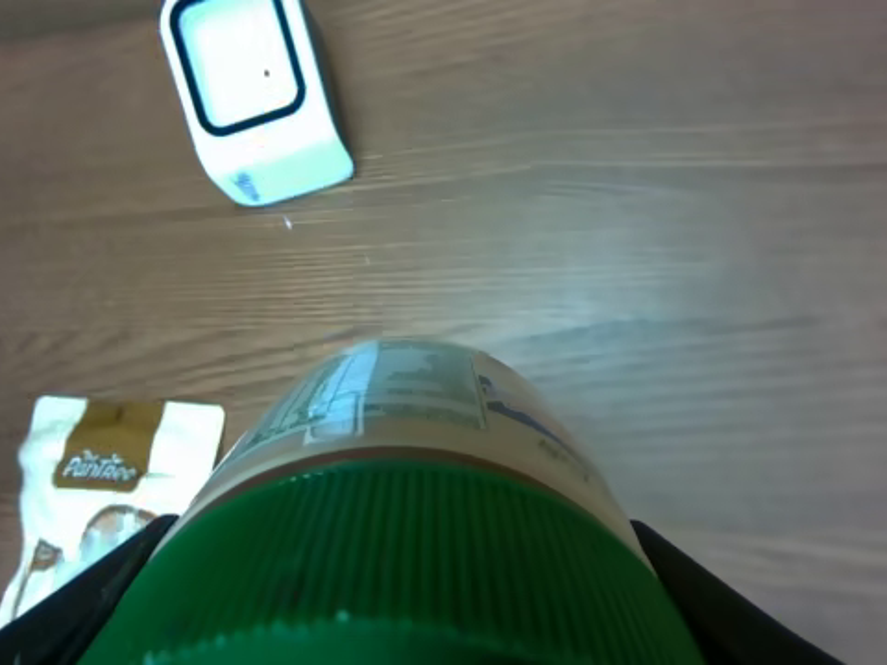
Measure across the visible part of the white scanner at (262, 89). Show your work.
True size ≈ 9.0 cm
Edges: (185, 113), (324, 70)
Size in pixels = √((324 - 185)² + (113 - 70)²) = 145 px
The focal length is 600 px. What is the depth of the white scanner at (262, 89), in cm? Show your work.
Depth = focal length × true size / size in pixels = 600 × 9.0 / 145 = 37.2 cm
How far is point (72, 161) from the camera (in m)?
0.47
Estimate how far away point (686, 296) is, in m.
0.35
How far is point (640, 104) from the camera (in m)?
0.37
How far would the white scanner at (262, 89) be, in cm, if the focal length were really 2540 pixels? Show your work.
Depth = focal length × true size / size in pixels = 2540 × 9.0 / 145 = 157.7 cm
